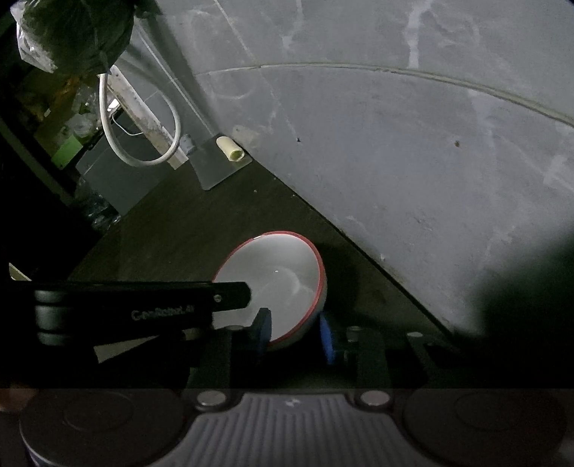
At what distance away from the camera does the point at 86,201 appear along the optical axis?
136.7 centimetres

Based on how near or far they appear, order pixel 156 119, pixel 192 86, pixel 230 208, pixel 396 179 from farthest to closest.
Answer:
pixel 156 119 > pixel 192 86 > pixel 230 208 > pixel 396 179

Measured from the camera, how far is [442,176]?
67 millimetres

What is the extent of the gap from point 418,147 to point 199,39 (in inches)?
7.33

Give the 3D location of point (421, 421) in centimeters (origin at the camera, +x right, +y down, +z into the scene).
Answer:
(2.7, 3.7, 4.1)

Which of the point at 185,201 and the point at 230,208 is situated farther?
the point at 185,201

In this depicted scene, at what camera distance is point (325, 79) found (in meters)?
0.085

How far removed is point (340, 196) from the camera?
160 millimetres

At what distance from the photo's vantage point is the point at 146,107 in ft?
1.902

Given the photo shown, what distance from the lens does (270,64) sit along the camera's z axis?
11.0 cm

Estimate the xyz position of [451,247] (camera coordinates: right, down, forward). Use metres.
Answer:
(0.057, 0.004, 0.085)

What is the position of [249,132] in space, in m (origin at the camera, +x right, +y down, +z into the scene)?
(-0.038, -0.102, 0.268)

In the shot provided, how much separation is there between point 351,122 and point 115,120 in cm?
107.1

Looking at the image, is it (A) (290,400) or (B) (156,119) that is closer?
(A) (290,400)

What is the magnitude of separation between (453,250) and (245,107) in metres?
0.185

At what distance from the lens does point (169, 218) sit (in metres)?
0.361

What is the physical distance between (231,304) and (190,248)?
0.170 m

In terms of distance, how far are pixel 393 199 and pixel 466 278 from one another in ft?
0.139

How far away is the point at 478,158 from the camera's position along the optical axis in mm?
50

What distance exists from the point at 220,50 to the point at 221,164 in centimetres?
23.3

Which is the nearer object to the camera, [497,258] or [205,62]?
[497,258]

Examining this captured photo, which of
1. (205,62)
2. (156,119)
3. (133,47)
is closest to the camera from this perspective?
(205,62)

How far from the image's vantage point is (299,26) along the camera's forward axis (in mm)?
71
